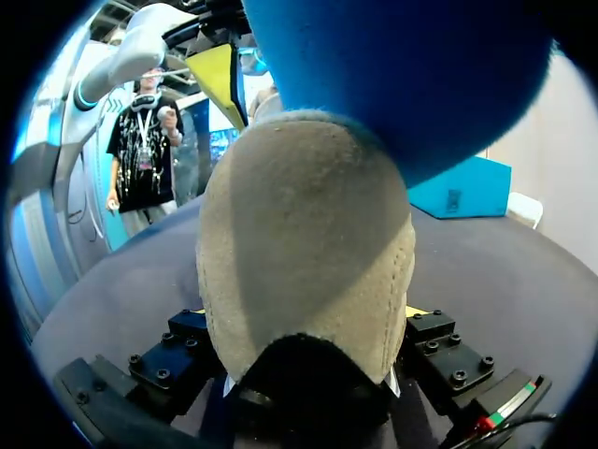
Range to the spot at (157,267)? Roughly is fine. 196 millimeters.
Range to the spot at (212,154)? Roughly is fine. 1913 millimeters.
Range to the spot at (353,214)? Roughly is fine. 50 millimeters.
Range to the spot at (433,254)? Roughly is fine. 213 millimeters.
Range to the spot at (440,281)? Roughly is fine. 165 millimeters.
